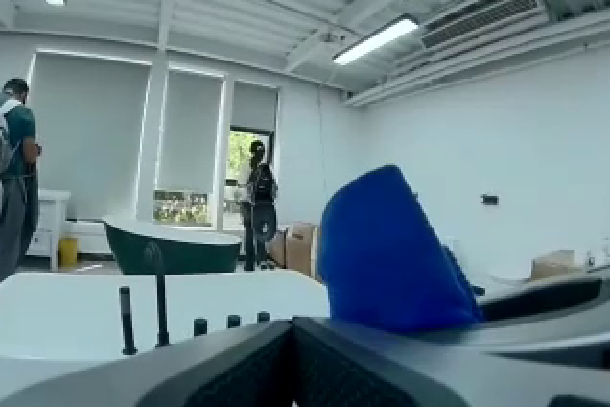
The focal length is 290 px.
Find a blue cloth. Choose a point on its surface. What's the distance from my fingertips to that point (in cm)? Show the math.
Where the fingertips would meet: at (309, 311), depth ≈ 11.0 cm
Blue cloth: at (388, 271), depth ≈ 10.6 cm
Forward = object depth - fingertip depth = 10.6 - 11.0 = -0.4 cm
Right of the fingertips ≈ 3.0 cm
Down from the fingertips ≈ -1.7 cm
Straight-line distance = √(forward² + right² + down²) = √((-0.4)² + 3.0² + (-1.7)²) = 3.5 cm
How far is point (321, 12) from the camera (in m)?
2.856
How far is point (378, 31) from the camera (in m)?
2.547
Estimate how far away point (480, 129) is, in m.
3.074
